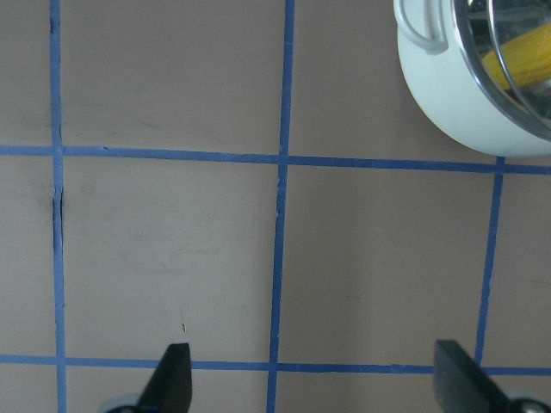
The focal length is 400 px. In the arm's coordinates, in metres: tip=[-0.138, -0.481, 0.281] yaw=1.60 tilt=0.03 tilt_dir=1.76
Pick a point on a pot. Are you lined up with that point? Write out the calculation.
Pot: pixel (456, 95)
Spot straight below the gripper: (282, 234)
Gap right in the image: about 0.144 m
Gap up in the image: about 0.133 m
Image right, in the arm's axes = (cos(yaw), sin(yaw)) = (cos(1.60), sin(1.60)) = (-0.029, 1.000)
Image up, in the arm's axes = (-sin(yaw), cos(yaw)) = (-1.000, -0.029)
Move = gap right * image right + gap up * image up = 0.144 * (-0.029, 1.000) + 0.133 * (-1.000, -0.029) = (-0.137, 0.140) m
Goal = tip + move = (-0.138, -0.481) + (-0.137, 0.140) = (-0.275, -0.341) m
Distance to move = sqrt((-0.137)^2 + 0.140^2) = 0.196 m
Lined up (within 0.02 m)? 0.196 >= 0.02, so no
